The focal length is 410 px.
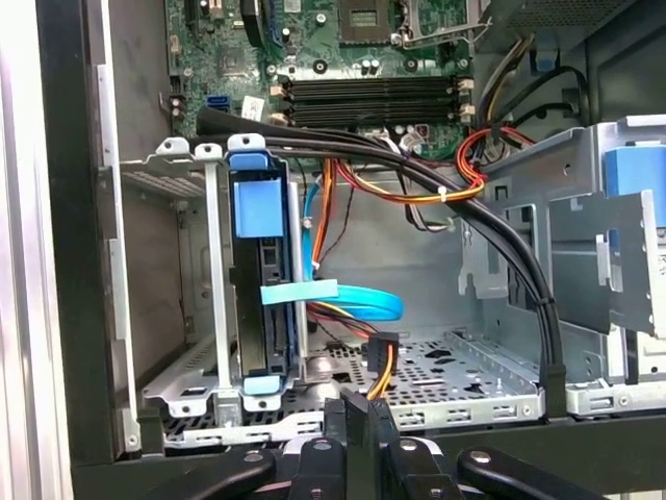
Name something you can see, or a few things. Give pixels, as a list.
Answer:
- cage [213,314]

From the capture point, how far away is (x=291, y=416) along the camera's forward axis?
0.615ft

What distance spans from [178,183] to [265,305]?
0.113m

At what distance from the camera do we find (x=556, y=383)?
193 millimetres

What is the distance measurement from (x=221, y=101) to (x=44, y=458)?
1.101 ft

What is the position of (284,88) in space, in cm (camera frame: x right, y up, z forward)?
(-3.8, 12.9, 32.0)

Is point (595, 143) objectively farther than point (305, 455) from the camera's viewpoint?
Yes

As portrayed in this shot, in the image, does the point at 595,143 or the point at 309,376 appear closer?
the point at 595,143

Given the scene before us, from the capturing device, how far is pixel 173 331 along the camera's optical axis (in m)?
0.302

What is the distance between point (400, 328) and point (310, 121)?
0.190m

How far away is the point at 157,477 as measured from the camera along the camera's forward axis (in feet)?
0.585

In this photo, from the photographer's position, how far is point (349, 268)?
1.170 feet

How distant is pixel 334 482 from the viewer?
9.2 centimetres

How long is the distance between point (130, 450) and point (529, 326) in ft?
0.804

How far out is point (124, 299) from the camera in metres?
0.183

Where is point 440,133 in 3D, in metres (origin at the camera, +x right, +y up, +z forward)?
(0.089, 0.100, 0.342)

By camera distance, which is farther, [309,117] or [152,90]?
[309,117]

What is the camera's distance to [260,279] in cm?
19.9
